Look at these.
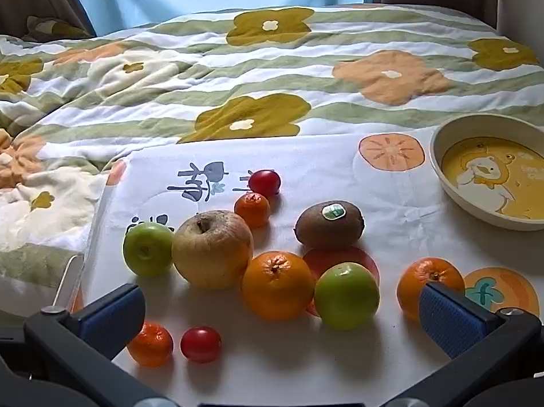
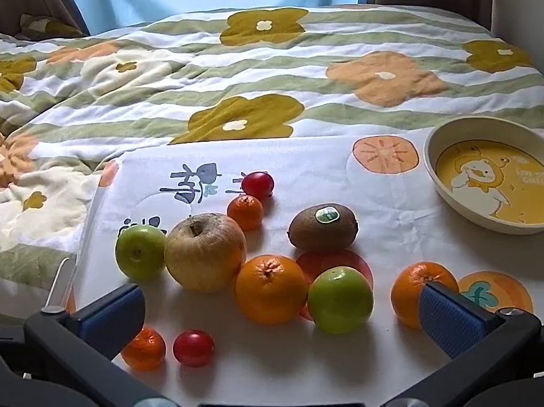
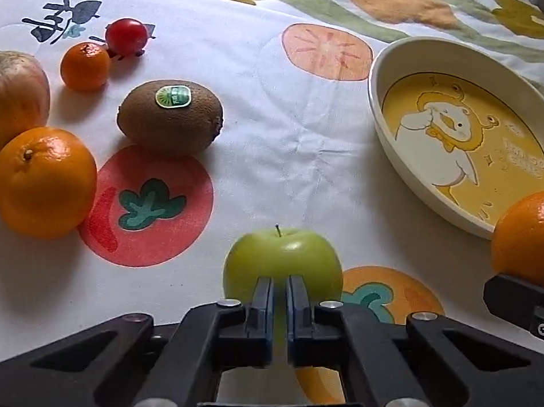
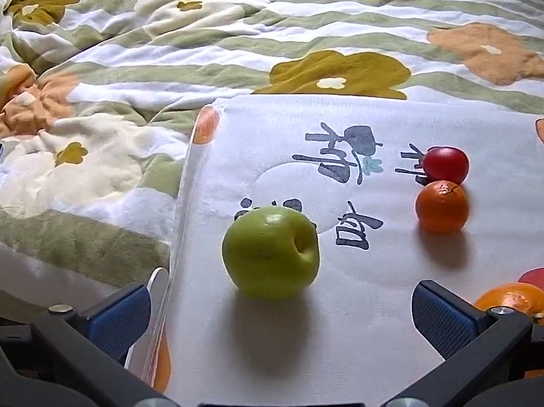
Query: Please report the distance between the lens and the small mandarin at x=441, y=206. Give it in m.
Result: about 0.26 m
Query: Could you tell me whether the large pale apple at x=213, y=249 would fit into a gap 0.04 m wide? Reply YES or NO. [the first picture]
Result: NO
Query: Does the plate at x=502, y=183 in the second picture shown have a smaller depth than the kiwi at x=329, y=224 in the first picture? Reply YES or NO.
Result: NO
